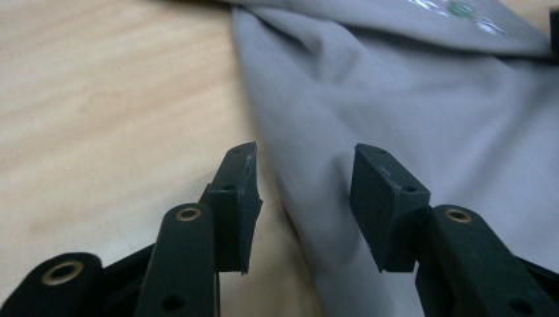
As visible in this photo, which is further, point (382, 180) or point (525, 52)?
point (525, 52)

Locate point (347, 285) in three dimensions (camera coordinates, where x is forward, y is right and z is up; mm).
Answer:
(90, 22, -41)

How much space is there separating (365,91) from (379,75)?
0.68 inches

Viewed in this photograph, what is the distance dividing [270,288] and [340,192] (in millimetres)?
45

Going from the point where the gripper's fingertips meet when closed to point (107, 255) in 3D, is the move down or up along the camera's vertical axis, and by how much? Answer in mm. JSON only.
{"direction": "down", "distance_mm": 32}

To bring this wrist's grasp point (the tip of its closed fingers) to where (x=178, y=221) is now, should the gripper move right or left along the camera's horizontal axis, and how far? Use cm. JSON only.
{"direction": "left", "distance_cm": 3.4}

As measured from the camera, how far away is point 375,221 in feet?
0.273

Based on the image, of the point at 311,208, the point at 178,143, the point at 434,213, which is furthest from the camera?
the point at 178,143

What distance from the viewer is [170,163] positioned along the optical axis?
131 mm

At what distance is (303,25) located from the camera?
0.551 feet

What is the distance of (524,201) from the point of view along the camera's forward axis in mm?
112

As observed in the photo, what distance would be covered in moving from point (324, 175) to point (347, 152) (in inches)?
0.67

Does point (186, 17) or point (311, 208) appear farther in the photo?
point (186, 17)

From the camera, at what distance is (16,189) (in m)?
0.123

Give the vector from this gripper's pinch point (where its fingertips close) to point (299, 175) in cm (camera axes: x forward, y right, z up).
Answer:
(0.0, -0.2, 0.0)

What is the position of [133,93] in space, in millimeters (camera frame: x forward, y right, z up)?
(150, -76, 34)

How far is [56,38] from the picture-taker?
168mm

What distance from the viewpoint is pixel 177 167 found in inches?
5.14

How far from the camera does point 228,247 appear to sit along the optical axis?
0.250 feet

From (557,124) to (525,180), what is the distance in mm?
56

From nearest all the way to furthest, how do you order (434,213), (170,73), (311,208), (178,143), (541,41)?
(434,213), (311,208), (178,143), (170,73), (541,41)

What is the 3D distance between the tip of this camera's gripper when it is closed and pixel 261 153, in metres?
0.024

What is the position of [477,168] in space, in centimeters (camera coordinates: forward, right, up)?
(12.3, 8.7, -0.5)

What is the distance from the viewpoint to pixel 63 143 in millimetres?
134

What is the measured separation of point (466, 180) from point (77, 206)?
0.537ft

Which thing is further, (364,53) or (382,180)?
(364,53)

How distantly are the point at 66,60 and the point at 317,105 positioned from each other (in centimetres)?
14.4
